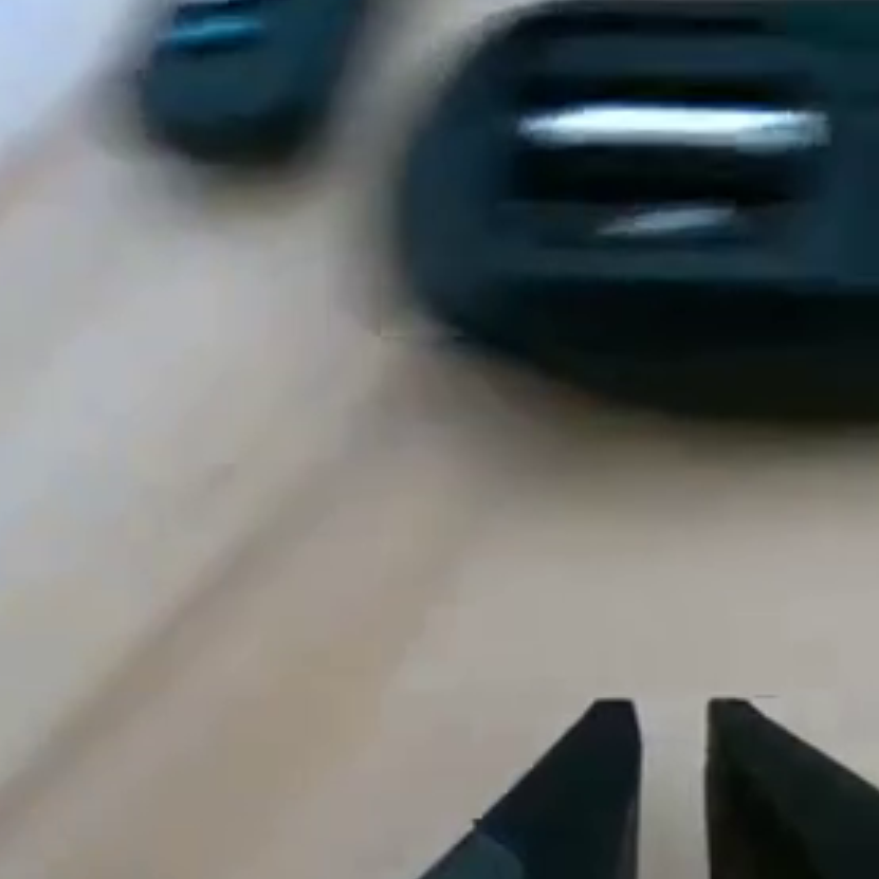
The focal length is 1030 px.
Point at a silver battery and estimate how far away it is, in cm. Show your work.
Location: (591, 125)
Edges: (522, 122), (826, 132)
Size in the image = √((826 - 522)² + (132 - 122)²) = 304 px
Actual size ≈ 4.0 cm
Depth = focal length · actual size / size in the image = 1030 · 4.0 / 304 = 13.6 cm
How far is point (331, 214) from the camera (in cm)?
17.6
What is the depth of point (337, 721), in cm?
13.4
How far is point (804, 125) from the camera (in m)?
0.132
